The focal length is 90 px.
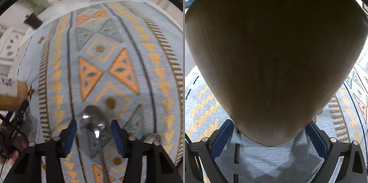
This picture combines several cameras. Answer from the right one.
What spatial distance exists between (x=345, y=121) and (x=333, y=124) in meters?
0.036

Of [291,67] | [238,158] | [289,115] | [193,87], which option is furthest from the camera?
[193,87]

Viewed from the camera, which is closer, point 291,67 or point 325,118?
point 291,67

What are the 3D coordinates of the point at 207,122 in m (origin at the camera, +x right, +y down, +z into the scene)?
(-0.102, 0.046, 0.100)

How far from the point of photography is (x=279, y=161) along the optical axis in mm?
84

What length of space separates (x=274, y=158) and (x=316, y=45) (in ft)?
0.370

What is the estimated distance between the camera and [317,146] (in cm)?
7.5

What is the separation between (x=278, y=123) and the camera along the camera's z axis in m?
0.064

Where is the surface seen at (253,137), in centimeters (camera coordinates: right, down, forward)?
(-2.3, 4.8, 8.5)

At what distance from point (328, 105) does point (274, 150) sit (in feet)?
0.371

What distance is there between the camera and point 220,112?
0.370 ft

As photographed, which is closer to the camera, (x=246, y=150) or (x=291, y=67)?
(x=291, y=67)

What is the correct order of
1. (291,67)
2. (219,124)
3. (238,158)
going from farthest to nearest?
(219,124) > (238,158) > (291,67)

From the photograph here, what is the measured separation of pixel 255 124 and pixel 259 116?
0.013 m

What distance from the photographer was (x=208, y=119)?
0.339 feet

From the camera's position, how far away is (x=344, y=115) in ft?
0.424

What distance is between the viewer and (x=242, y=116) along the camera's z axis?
6.2cm

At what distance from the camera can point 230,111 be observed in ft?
0.206

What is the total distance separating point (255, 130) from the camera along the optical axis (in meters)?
0.073

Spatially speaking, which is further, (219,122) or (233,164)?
(219,122)

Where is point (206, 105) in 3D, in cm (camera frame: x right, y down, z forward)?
(-11.6, 2.2, 11.6)

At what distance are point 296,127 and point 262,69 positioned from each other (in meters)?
0.060

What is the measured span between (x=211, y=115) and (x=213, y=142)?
0.066m
